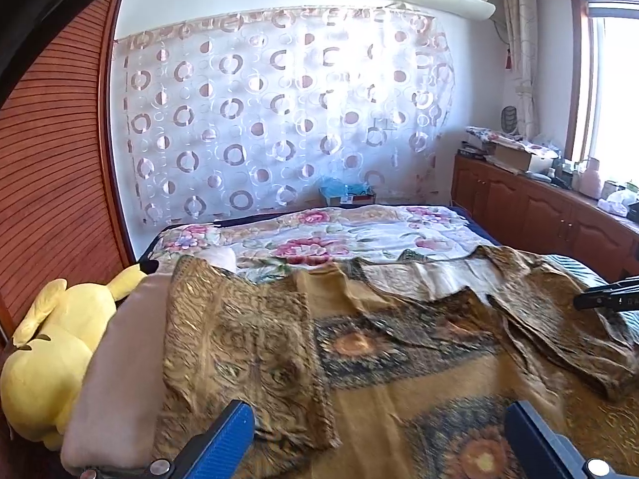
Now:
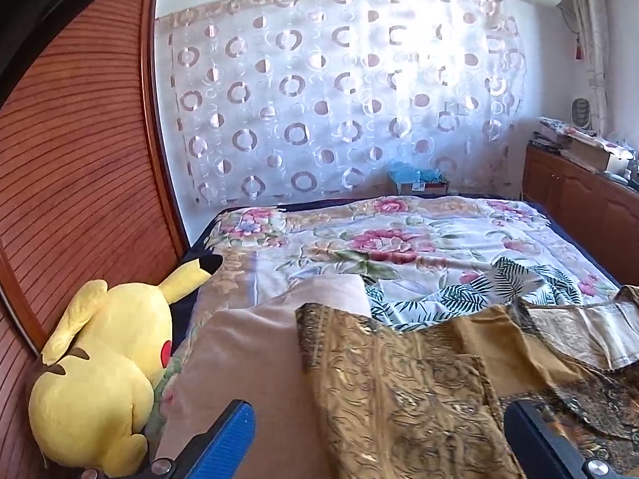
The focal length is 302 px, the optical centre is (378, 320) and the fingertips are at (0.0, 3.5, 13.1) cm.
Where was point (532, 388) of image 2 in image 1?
[344, 312]
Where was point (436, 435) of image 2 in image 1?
[245, 326]
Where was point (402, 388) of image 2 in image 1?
[235, 305]
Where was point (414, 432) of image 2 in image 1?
[230, 323]
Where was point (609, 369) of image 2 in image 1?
[428, 300]
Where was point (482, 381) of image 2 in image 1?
[301, 307]
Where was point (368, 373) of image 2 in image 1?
[212, 293]
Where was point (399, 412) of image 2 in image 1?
[223, 312]
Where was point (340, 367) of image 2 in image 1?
[190, 284]
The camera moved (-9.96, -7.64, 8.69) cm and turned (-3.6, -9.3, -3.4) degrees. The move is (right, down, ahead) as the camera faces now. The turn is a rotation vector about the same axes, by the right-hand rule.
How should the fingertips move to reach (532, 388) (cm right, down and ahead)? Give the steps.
Match in image 1: (344, 312)
Lens distortion: too large to triangulate
Estimated depth ≈ 19.9 cm
Right of the camera ≈ 11.5 cm
Down from the camera ≈ 5.1 cm
Offset = (right, down, depth) - fingertips = (11.5, 5.1, 19.9) - (0.0, 3.5, 13.1) = (11.5, 1.6, 6.8) cm
Would the fingertips close on that exact spot? no
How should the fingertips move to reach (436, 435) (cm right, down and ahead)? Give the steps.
Match in image 1: (245, 326)
Lens distortion: too large to triangulate
Estimated depth ≈ 15.2 cm
Right of the camera ≈ 3.2 cm
Down from the camera ≈ 6.2 cm
Offset = (right, down, depth) - fingertips = (3.2, 6.2, 15.2) - (0.0, 3.5, 13.1) = (3.2, 2.7, 2.1) cm
Would the fingertips close on that exact spot? no
